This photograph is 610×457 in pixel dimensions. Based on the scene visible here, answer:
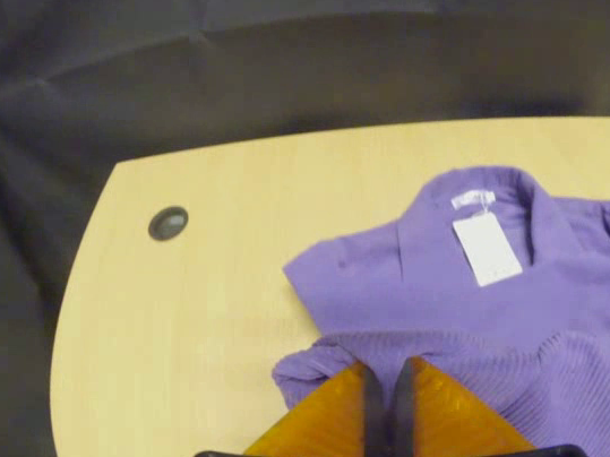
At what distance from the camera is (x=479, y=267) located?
1.078 feet

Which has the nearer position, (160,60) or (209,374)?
(209,374)

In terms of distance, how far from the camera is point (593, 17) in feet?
1.041

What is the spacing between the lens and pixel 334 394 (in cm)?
11.8

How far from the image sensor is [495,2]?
0.344m

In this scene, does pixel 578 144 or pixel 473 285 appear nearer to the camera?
pixel 473 285

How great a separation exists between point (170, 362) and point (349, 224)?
0.265 metres

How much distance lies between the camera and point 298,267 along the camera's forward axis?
31.7 centimetres

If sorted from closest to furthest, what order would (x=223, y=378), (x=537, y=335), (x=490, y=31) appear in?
(x=537, y=335), (x=223, y=378), (x=490, y=31)

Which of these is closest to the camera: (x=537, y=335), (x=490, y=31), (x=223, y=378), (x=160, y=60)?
(x=537, y=335)

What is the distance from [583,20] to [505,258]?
1.431ft

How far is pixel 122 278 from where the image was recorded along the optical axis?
0.413 m

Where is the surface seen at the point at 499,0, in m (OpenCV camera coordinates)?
(0.241, -0.351, 0.340)

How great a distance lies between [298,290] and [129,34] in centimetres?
48.1

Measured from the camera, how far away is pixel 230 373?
1.031 feet

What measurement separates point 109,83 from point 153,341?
45.9 cm

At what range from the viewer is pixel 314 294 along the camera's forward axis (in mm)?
300

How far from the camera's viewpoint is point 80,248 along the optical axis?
470mm

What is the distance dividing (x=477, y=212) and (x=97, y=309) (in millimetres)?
478

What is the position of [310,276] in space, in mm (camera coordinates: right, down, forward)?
(4, 47, 311)

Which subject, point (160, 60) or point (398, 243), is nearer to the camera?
point (398, 243)

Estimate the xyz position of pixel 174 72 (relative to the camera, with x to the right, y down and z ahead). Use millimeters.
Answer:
(-212, -259, 482)

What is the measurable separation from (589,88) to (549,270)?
0.439 metres
